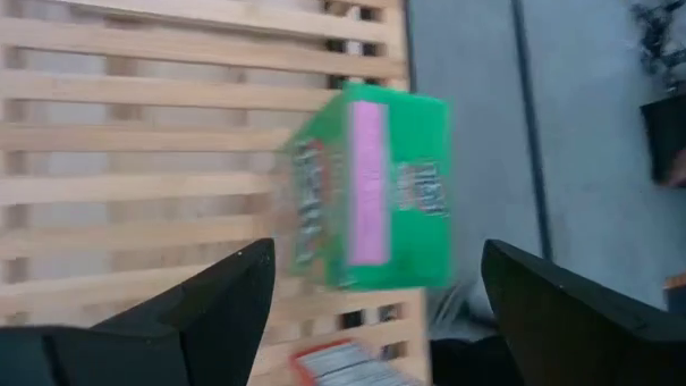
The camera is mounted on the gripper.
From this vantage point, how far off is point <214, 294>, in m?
About 0.07 meters from the camera.

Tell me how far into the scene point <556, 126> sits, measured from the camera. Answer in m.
The depth is 1.47 meters.

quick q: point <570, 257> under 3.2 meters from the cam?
Yes

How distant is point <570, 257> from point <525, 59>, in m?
Somewhere around 0.81 meters.

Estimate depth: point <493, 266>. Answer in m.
0.10 meters or so.

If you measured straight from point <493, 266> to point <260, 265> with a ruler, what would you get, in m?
Around 0.06 meters.

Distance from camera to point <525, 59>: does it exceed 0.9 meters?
Yes

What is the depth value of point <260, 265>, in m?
The camera is 0.09 meters from point <260, 265>.

